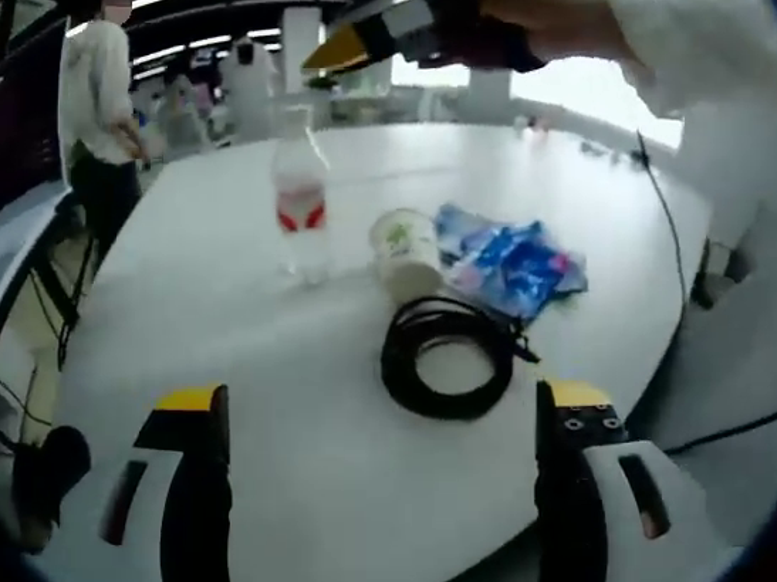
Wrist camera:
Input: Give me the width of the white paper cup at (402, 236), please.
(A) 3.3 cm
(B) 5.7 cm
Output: B
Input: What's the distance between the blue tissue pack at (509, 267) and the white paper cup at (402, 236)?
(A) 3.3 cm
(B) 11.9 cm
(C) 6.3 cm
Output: B
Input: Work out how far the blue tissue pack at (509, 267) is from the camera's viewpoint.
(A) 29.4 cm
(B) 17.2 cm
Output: A
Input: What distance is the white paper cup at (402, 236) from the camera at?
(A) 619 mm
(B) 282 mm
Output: B
